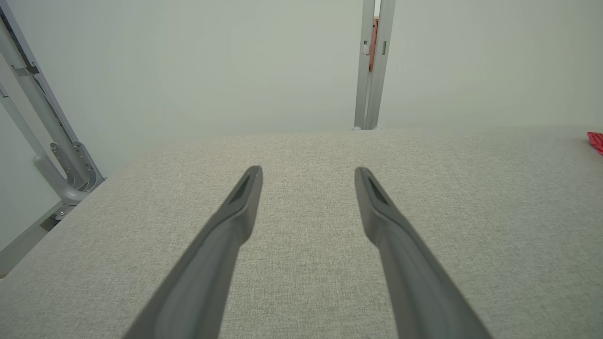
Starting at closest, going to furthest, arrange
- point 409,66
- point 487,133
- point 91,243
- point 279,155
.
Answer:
point 91,243, point 279,155, point 487,133, point 409,66

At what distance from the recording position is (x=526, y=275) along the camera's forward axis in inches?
7.54

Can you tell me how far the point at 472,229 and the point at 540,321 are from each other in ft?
0.290

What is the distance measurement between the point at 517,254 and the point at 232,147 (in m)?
0.404

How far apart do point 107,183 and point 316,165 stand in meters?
0.339

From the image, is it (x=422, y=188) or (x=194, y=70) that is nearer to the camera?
(x=422, y=188)

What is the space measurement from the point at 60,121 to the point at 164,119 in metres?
0.358

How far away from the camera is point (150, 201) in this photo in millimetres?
300

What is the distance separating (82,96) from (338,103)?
826 millimetres

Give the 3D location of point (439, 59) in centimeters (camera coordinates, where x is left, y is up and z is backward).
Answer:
(-39.9, 29.6, -64.8)

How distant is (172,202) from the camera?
296 mm

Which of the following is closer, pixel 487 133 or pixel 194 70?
pixel 487 133

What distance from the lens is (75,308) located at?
0.188 metres

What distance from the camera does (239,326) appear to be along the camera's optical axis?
0.175 metres

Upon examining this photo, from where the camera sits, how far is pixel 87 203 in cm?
31.8

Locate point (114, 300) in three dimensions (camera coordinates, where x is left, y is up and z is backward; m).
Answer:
(0.163, -0.122, -0.193)

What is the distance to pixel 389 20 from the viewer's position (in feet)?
1.978

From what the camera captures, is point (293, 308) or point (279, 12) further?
point (279, 12)

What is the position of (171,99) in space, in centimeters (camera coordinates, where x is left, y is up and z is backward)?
(41.2, 20.0, -72.5)

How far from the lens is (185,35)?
627 mm

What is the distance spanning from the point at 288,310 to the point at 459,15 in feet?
2.563

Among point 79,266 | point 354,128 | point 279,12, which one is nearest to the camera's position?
point 79,266

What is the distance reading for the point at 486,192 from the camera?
0.910ft
